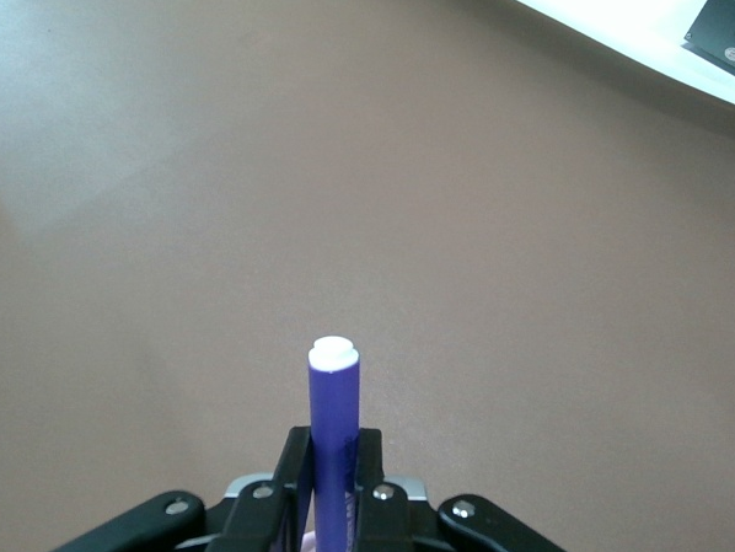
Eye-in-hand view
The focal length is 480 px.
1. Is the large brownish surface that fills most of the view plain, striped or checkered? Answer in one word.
Plain
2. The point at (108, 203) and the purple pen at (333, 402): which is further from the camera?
point at (108, 203)
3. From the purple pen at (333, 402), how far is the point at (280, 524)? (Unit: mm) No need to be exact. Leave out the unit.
40
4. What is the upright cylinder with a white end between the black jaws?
A marker pen
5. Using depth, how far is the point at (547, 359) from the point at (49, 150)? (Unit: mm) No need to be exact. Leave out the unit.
461
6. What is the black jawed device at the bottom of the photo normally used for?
It is used to grasp and hold objects.
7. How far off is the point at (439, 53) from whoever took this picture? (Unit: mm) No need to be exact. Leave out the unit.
506
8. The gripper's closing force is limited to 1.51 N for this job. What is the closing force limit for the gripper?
1.51 N
